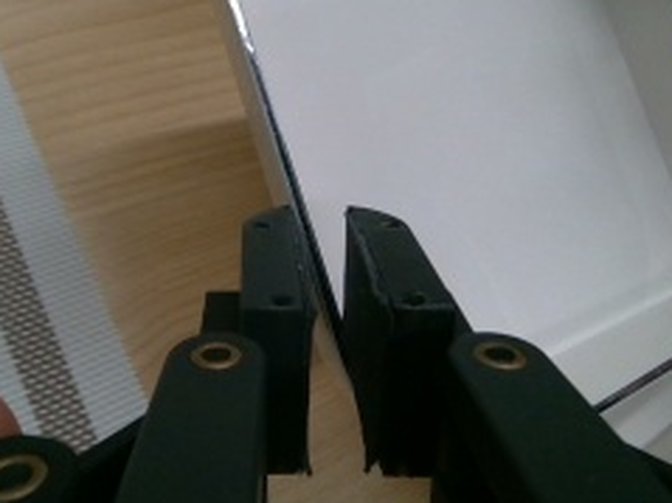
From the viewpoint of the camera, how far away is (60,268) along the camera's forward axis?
157mm

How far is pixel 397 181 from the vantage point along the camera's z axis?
0.156m

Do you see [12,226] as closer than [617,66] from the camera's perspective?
Yes

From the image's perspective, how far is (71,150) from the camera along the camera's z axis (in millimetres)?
172

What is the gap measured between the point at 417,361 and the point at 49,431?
0.104 metres

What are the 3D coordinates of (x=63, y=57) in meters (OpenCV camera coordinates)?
(-0.086, -0.062, 0.182)

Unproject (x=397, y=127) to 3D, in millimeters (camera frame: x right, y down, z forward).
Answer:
(16, -32, 161)

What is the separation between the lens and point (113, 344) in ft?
0.510

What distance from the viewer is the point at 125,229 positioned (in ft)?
0.556

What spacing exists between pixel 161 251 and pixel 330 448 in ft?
0.238

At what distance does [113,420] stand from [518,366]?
0.111 m

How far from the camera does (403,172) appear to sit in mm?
158

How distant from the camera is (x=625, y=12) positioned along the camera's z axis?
0.205 metres

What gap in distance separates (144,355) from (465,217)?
0.303ft

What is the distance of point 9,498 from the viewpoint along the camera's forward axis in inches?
2.04

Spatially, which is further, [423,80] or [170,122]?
[170,122]

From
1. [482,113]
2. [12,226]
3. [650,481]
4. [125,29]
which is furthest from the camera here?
[125,29]

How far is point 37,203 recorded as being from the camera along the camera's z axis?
0.527ft

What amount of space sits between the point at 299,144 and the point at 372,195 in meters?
0.022

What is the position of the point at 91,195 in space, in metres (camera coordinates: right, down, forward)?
(-0.071, -0.016, 0.169)

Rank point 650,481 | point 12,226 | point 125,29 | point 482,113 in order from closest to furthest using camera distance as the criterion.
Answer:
point 650,481 → point 12,226 → point 482,113 → point 125,29

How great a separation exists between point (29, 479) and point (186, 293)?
11.6cm

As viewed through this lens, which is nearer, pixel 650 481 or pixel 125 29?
pixel 650 481
